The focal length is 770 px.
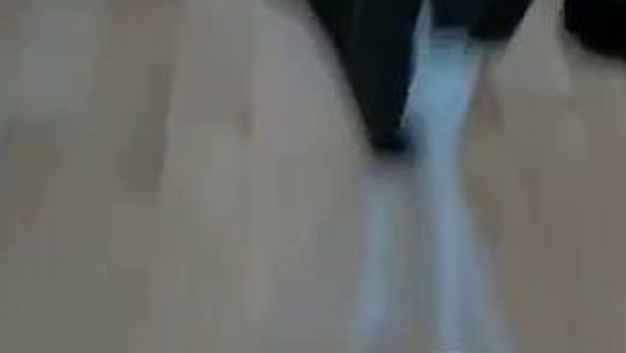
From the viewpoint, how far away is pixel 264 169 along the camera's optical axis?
0.39 m

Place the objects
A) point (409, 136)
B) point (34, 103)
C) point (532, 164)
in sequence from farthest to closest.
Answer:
1. point (34, 103)
2. point (532, 164)
3. point (409, 136)

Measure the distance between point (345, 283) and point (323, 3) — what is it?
16.6 centimetres

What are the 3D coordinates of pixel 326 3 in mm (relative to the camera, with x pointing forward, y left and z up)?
(194, -4, 42)

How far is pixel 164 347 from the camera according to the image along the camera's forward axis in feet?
1.05

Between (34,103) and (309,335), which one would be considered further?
(34,103)

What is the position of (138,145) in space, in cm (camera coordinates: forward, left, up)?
(40.1, 8.4, 1.4)

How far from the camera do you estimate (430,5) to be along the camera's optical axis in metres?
0.17

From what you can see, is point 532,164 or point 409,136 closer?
point 409,136

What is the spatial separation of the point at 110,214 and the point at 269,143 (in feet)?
0.27

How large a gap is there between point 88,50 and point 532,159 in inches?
9.77

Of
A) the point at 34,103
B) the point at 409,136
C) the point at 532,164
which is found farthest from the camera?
the point at 34,103

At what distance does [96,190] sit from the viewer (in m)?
0.38

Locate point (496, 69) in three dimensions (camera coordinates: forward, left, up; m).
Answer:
(0.427, -0.103, 0.059)

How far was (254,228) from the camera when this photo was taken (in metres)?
0.36

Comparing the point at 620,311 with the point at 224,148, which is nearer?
the point at 620,311

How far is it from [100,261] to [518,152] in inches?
8.02

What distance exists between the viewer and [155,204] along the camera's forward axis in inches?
14.73

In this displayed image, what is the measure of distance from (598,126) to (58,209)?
26.9 cm

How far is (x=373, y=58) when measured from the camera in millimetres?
162

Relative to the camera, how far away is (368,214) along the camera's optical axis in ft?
1.19

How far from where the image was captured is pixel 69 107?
42.2cm

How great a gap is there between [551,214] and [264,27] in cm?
20.1
